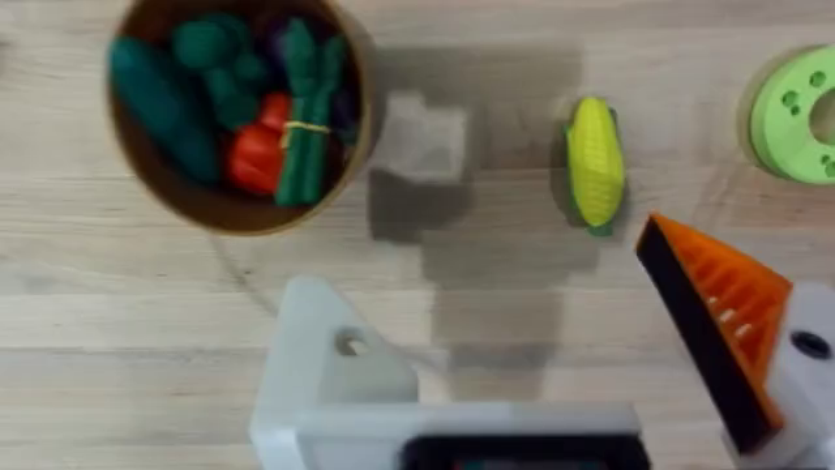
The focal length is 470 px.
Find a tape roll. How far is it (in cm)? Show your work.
Position in the image: (799, 157)
Edge pixels: (791, 60), (791, 178)
Span in the image = 178 - 60 = 118 px
Real span ≈ 7.6 cm
Distance = focal length * real span / span in the image = 470 * 7.6 / 118 = 30.3 cm
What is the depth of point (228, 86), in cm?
27.8
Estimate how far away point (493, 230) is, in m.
0.353
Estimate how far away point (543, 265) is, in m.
0.353
